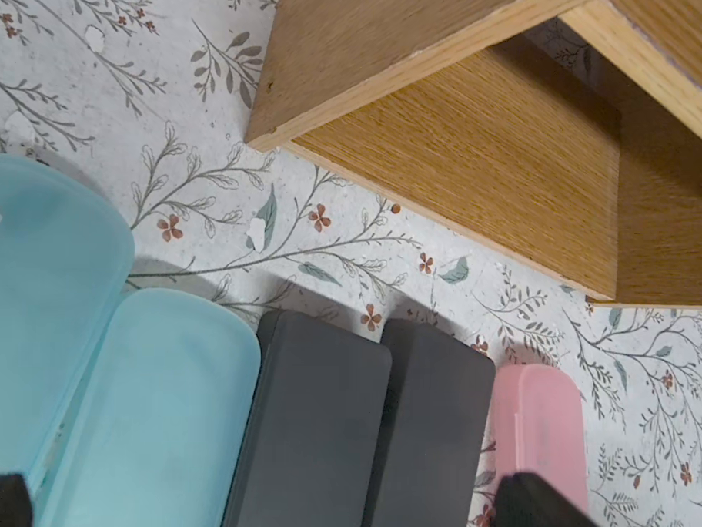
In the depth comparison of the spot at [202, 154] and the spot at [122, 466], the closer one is the spot at [122, 466].
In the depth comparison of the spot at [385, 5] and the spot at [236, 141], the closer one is the spot at [385, 5].
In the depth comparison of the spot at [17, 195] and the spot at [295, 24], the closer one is the spot at [17, 195].
